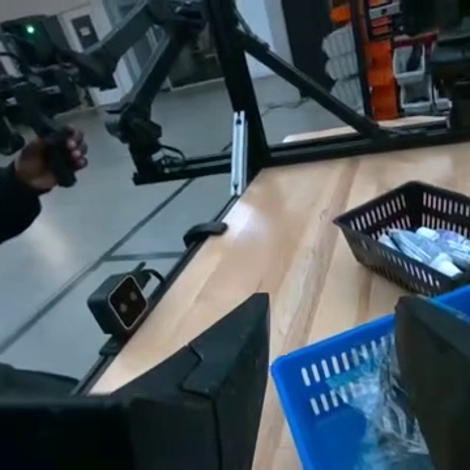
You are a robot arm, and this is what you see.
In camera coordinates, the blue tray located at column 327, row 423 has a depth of 27.4 cm.
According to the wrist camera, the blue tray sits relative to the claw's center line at 15.4 cm down.
